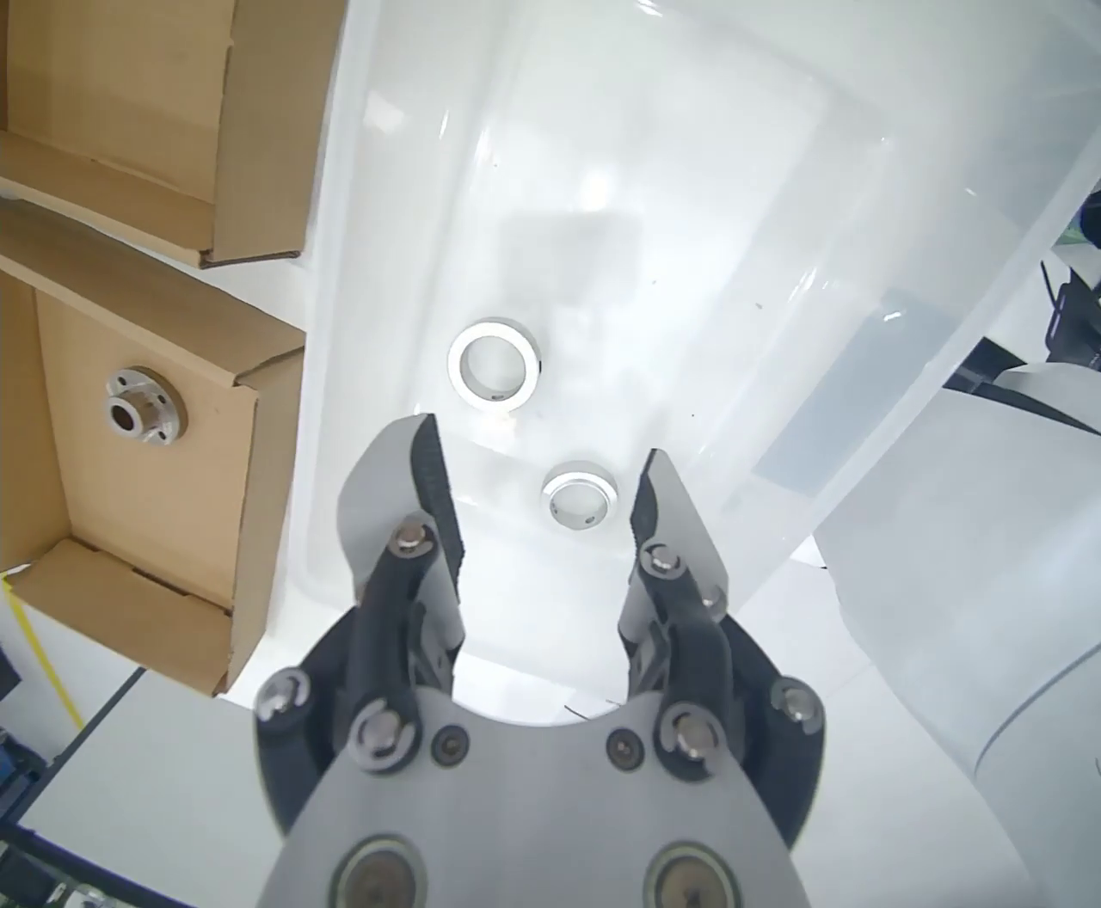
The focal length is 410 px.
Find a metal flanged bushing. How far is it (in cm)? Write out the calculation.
Pixel: (143, 407)
Endpoints: (137, 439), (154, 373)
Size in the image = √((154 - 137)² + (439 - 373)²) = 68 px
Real size ≈ 4.5 cm
Depth = focal length · real size / size in the image = 410 · 4.5 / 68 = 27.1 cm
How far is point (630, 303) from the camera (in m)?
0.209
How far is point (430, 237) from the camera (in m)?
0.205
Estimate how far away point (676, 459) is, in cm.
24.8
